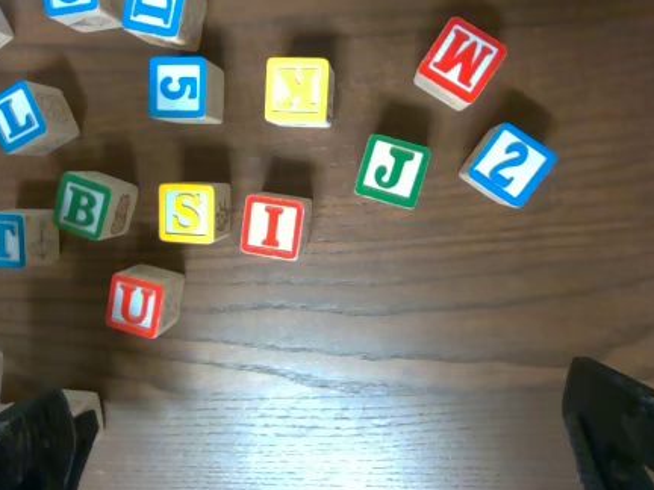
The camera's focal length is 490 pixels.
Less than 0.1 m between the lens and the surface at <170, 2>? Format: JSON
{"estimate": false}

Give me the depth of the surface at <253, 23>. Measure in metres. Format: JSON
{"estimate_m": 0.261}

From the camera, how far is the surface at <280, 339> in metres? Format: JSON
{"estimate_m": 0.285}

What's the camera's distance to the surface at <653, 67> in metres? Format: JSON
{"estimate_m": 0.244}

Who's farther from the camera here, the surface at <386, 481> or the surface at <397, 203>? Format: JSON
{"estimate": "surface at <386, 481>"}

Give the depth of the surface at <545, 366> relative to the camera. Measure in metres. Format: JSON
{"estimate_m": 0.271}

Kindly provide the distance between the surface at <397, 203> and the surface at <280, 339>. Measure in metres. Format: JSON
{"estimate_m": 0.107}

